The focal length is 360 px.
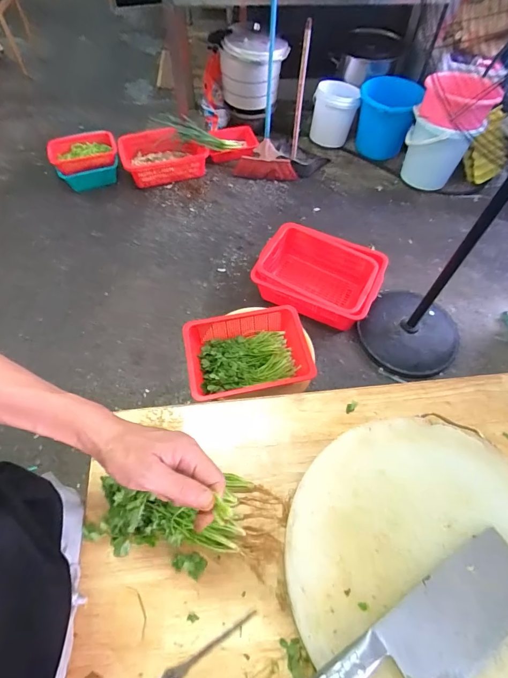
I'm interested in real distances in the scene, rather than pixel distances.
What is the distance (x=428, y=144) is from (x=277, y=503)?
183.6 cm

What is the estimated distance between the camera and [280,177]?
204.0 cm

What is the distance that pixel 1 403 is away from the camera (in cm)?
33.0

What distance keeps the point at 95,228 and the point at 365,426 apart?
184.3 cm

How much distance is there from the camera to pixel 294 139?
208.6cm

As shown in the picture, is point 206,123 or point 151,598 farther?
point 206,123

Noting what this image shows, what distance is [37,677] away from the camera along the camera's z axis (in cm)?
28.9

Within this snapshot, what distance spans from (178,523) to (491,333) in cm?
151.0

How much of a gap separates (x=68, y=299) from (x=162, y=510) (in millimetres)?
1521

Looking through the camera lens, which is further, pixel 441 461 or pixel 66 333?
pixel 66 333

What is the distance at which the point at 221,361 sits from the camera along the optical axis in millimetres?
919

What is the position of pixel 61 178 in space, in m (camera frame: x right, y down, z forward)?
(-1.078, -0.898, 2.037)

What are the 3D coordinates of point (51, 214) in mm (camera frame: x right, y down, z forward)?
(-1102, -674, 1979)

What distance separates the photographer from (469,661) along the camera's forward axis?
407 millimetres

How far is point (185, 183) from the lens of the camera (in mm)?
2071

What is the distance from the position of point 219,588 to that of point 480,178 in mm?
2205

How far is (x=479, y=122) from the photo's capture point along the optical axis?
5.148ft

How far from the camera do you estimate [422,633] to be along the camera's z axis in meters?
0.416

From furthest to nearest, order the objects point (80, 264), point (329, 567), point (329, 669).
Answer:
point (80, 264) → point (329, 567) → point (329, 669)

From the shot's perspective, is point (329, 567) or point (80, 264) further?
point (80, 264)

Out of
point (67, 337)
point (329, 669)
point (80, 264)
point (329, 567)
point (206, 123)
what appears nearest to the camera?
point (329, 669)

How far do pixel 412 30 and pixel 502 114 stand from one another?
599 mm

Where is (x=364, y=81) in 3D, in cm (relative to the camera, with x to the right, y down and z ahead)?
(59.1, -137.3, 194.6)
